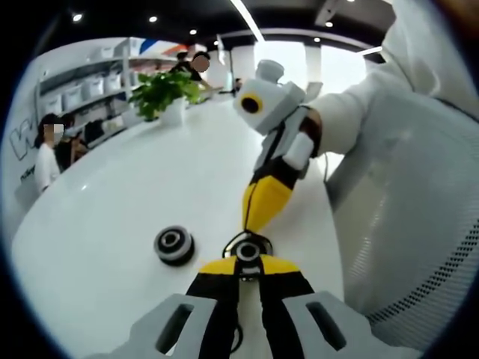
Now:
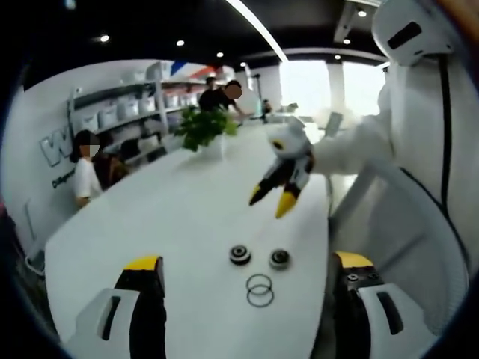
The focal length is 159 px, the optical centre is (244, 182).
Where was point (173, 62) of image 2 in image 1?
[143, 40]
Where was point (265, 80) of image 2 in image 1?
[238, 59]
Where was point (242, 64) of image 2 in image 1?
[215, 43]
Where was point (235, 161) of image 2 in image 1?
[195, 125]
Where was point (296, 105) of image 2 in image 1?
hidden
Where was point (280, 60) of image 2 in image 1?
[256, 40]
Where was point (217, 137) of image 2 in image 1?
[176, 101]
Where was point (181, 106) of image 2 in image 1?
hidden
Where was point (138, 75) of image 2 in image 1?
[104, 52]
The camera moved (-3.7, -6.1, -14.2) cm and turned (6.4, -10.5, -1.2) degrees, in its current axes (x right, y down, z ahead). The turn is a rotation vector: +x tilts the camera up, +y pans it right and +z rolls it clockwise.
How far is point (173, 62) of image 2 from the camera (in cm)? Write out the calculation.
Match in image 1: (143, 40)
Lens distortion: too large to triangulate
Estimated depth ≈ 247.2 cm
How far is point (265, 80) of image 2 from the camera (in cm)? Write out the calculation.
Match in image 1: (238, 59)
Lens distortion: too large to triangulate
Estimated depth ≈ 443.2 cm
